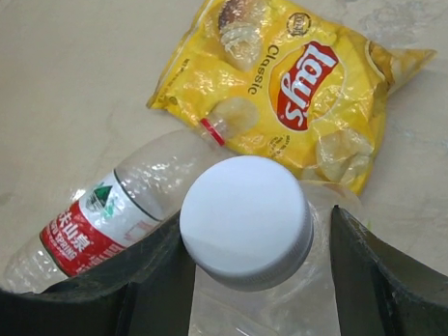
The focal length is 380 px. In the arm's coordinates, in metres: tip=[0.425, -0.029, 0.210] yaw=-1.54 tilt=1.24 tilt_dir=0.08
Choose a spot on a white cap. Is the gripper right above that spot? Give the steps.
White cap: pixel (246, 227)
Where the gripper would land: (264, 216)
Gap right in the image ≈ 0.001 m
Gap up in the image ≈ -0.012 m
Image right, in the arm's axes = (cos(yaw), sin(yaw)) = (cos(-1.54), sin(-1.54)) = (0.031, -1.000)
Image up, in the arm's axes = (-sin(yaw), cos(yaw)) = (1.000, 0.031)
Move = gap right × image right + gap up × image up = 0.001 × (0.031, -1.000) + (-0.012) × (1.000, 0.031) = (-0.012, -0.001) m
New position = tip + move = (0.425, -0.029) + (-0.012, -0.001) = (0.413, -0.030) m
Length of the move = √((-0.012)² + (-0.001)²) = 0.012 m
Lined up (within 0.02 m)? 0.012 < 0.02, so yes
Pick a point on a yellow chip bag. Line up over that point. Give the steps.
Yellow chip bag: pixel (294, 75)
Where the gripper would land: (264, 216)
Gap right in the image ≈ 0.000 m
Gap up in the image ≈ 0.167 m
Image right, in the arm's axes = (cos(yaw), sin(yaw)) = (cos(-1.54), sin(-1.54)) = (0.031, -1.000)
Image up, in the arm's axes = (-sin(yaw), cos(yaw)) = (1.000, 0.031)
Move = gap right × image right + gap up × image up = 0.000 × (0.031, -1.000) + 0.167 × (1.000, 0.031) = (0.167, 0.005) m
New position = tip + move = (0.425, -0.029) + (0.167, 0.005) = (0.592, -0.024) m
Length of the move = √(0.167² + 0.005²) = 0.167 m
Lined up before moving (within 0.02 m)? 0.167 ≥ 0.02, so no
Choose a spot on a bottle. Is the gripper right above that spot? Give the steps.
Bottle: pixel (146, 188)
Where the gripper would land: (264, 216)
Gap right in the image ≈ -0.124 m
Gap up in the image ≈ 0.061 m
Image right, in the arm's axes = (cos(yaw), sin(yaw)) = (cos(-1.54), sin(-1.54)) = (0.031, -1.000)
Image up, in the arm's axes = (-sin(yaw), cos(yaw)) = (1.000, 0.031)
Move = gap right × image right + gap up × image up = -0.124 × (0.031, -1.000) + 0.061 × (1.000, 0.031) = (0.057, 0.126) m
New position = tip + move = (0.425, -0.029) + (0.057, 0.126) = (0.482, 0.097) m
Length of the move = √(0.057² + 0.126²) = 0.138 m
Lined up (within 0.02 m)? 0.138 ≥ 0.02, so no
